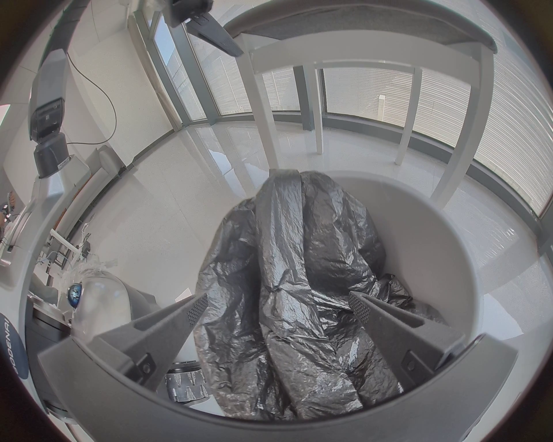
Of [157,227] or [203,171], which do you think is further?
[203,171]

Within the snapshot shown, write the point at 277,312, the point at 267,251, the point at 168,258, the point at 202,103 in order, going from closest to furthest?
the point at 277,312 < the point at 267,251 < the point at 168,258 < the point at 202,103

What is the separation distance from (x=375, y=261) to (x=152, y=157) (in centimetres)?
247.7

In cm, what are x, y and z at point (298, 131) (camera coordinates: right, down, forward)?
(13.7, -54.7, 81.8)

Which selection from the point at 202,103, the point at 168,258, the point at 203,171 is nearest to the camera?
the point at 168,258

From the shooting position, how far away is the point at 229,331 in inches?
3.73

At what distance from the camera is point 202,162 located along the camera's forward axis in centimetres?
87.7

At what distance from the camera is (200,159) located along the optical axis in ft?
3.037

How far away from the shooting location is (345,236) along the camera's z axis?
12.3 cm

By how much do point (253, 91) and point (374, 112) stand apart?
760 mm

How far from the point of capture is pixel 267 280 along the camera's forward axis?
0.360 ft

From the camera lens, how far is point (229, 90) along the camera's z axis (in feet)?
3.821

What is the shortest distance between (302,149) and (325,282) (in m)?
0.667

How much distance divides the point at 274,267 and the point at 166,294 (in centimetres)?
46.1

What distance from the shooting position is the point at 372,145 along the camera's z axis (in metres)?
0.568

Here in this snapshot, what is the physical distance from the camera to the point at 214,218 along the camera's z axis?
0.510m

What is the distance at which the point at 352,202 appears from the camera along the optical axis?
141 millimetres

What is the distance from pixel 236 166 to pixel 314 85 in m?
0.502

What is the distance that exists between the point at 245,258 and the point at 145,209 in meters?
0.978

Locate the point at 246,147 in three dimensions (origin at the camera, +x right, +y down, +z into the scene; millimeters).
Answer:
(-177, -447, 837)

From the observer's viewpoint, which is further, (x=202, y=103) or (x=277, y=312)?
(x=202, y=103)

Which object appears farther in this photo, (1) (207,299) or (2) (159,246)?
(2) (159,246)

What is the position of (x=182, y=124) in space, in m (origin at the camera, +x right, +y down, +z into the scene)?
(-1.900, -1.966, 2.399)
